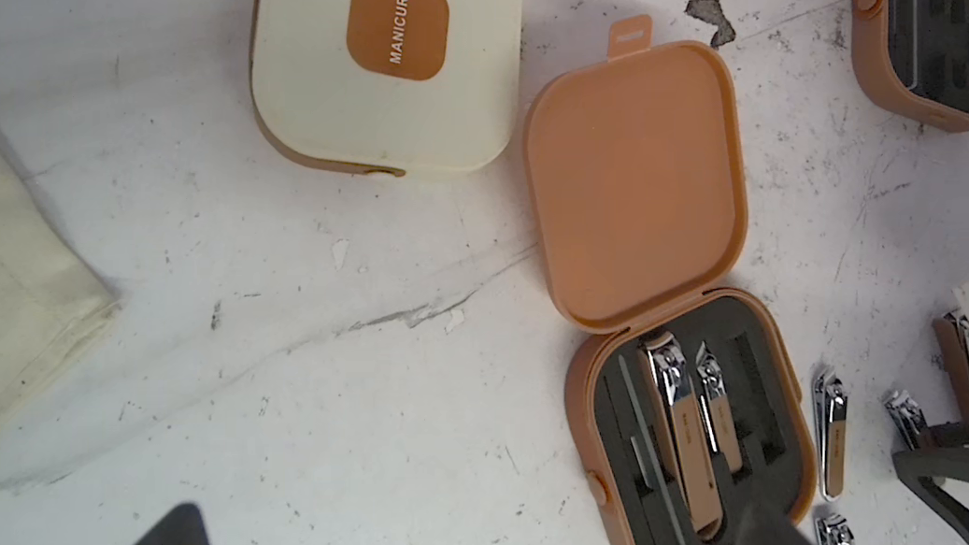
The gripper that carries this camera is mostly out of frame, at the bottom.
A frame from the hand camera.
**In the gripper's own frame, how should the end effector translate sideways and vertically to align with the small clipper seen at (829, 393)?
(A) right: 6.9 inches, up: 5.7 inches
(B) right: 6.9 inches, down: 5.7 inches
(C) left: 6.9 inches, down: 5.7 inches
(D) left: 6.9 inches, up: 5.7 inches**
B

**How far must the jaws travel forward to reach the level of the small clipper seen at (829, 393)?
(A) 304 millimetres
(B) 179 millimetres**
B

